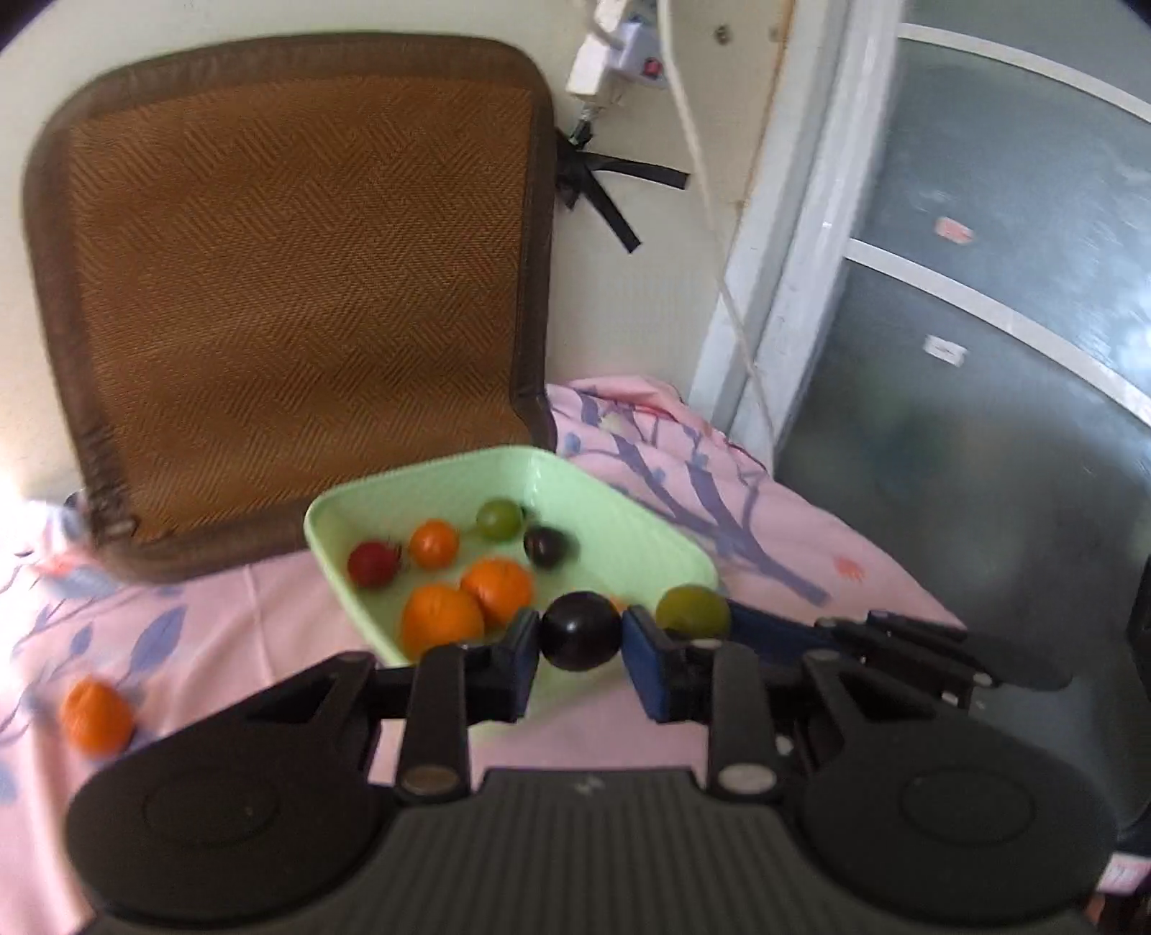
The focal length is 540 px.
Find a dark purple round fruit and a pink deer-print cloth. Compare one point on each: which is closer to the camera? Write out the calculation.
Dark purple round fruit: pixel (581, 641), depth ≈ 13.8 cm
Pink deer-print cloth: pixel (792, 547), depth ≈ 40.2 cm
Comparison: 13.8 < 40.2
Answer: dark purple round fruit
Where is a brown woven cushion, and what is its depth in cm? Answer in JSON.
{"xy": [303, 288], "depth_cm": 29.4}
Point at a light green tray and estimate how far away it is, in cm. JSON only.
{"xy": [641, 533], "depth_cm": 30.7}
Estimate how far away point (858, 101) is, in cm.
39.2
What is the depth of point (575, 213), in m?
0.412
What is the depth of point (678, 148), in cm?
43.5
